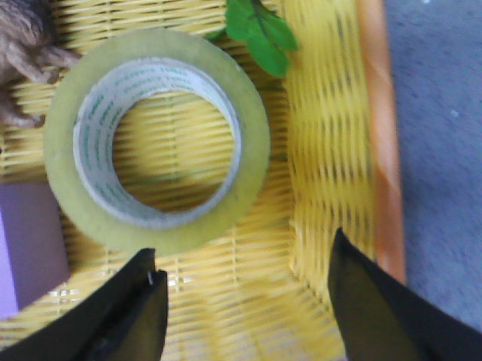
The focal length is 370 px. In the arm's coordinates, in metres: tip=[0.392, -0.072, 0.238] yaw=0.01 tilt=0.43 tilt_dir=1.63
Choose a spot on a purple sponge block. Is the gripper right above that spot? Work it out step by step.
Purple sponge block: pixel (34, 265)
Spot straight below the gripper: (251, 235)
Gap right in the image ≈ -0.111 m
Gap up in the image ≈ -0.009 m
Image right, in the arm's axes = (cos(yaw), sin(yaw)) = (cos(0.01), sin(0.01)) = (1.000, 0.010)
Image up, in the arm's axes = (-sin(yaw), cos(yaw)) = (-0.010, 1.000)
Move = gap right * image right + gap up * image up = -0.111 * (1.000, 0.010) + (-0.009) * (-0.010, 1.000) = (-0.111, -0.010) m
Target = tip + move = (0.392, -0.072) + (-0.111, -0.010) = (0.281, -0.082) m
Distance to move = sqrt((-0.111)^2 + (-0.010)^2) = 0.111 m
Lined up (within 0.02 m)? 0.111 >= 0.02, so no
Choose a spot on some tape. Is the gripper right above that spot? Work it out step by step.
Tape: pixel (139, 64)
Spot straight below the gripper: (251, 235)
Gap right in the image ≈ -0.054 m
Gap up in the image ≈ 0.092 m
Image right, in the arm's axes = (cos(yaw), sin(yaw)) = (cos(0.01), sin(0.01)) = (1.000, 0.010)
Image up, in the arm's axes = (-sin(yaw), cos(yaw)) = (-0.010, 1.000)
Move = gap right * image right + gap up * image up = -0.054 * (1.000, 0.010) + 0.092 * (-0.010, 1.000) = (-0.055, 0.091) m
Target = tip + move = (0.392, -0.072) + (-0.055, 0.091) = (0.337, 0.019) m
Distance to move = sqrt((-0.055)^2 + 0.091^2) = 0.106 m
Lined up (within 0.02 m)? 0.106 >= 0.02, so no
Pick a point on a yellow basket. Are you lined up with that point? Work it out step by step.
Yellow basket: pixel (250, 300)
Spot straight below the gripper: (251, 235)
Gap right in the image ≈ -0.002 m
Gap up in the image ≈ -0.038 m
Image right, in the arm's axes = (cos(yaw), sin(yaw)) = (cos(0.01), sin(0.01)) = (1.000, 0.010)
Image up, in the arm's axes = (-sin(yaw), cos(yaw)) = (-0.010, 1.000)
Move = gap right * image right + gap up * image up = -0.002 * (1.000, 0.010) + (-0.038) * (-0.010, 1.000) = (-0.002, -0.038) m
Target = tip + move = (0.392, -0.072) + (-0.002, -0.038) = (0.390, -0.110) m
Distance to move = sqrt((-0.002)^2 + (-0.038)^2) = 0.038 m
Lined up (within 0.02 m)? 0.038 >= 0.02, so no
